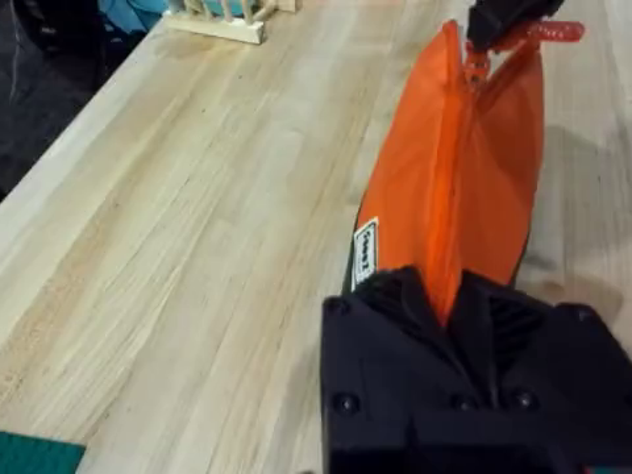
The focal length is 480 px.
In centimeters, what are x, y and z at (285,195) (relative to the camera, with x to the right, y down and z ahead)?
(-2.2, -3.0, 34.3)

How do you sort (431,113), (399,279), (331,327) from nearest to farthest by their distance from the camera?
1. (331,327)
2. (399,279)
3. (431,113)

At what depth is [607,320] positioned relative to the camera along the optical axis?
0.255 meters

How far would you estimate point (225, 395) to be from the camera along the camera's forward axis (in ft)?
0.836

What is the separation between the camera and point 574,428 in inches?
3.55

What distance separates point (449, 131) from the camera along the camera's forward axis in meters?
0.181

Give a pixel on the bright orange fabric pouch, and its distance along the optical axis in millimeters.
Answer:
[461,171], 177 millimeters

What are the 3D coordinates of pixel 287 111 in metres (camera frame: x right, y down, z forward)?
(-0.024, -0.106, 0.407)

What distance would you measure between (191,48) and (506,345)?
469 millimetres

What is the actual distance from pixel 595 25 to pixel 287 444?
1.422ft

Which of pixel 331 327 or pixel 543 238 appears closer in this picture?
pixel 331 327

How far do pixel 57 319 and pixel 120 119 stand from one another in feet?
0.672

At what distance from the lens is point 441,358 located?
0.385 ft

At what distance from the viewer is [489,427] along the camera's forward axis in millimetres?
91

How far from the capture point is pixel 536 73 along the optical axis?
237 mm

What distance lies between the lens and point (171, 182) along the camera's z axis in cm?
36.8

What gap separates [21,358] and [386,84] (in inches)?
13.24

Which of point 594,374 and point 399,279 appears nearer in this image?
point 594,374
